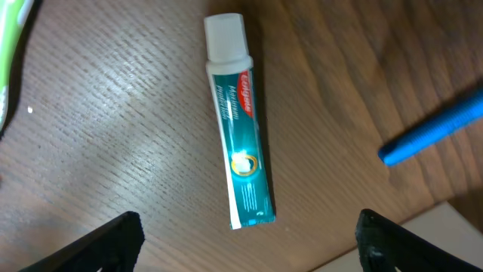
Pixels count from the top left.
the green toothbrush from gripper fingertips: 13 cm
